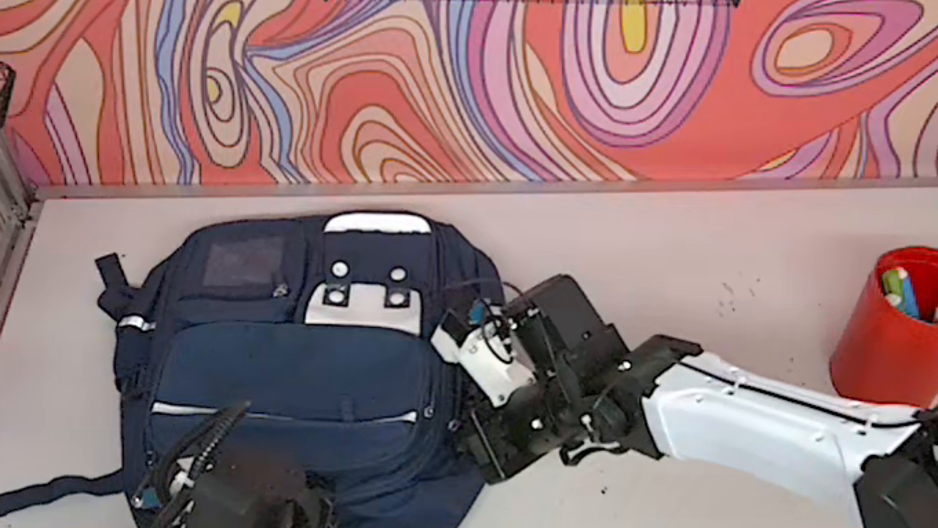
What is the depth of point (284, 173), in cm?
126.8
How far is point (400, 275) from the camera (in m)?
1.02
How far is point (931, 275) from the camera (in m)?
0.99
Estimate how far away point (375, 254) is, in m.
1.06
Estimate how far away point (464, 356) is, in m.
0.86
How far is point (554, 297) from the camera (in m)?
0.76
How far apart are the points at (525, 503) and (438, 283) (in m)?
0.23
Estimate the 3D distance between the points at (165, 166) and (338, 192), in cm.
21.4
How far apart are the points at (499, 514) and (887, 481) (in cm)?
50.7
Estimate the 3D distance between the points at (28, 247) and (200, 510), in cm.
69.5
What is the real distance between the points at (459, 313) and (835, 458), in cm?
36.9
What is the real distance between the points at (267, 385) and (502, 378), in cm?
23.4
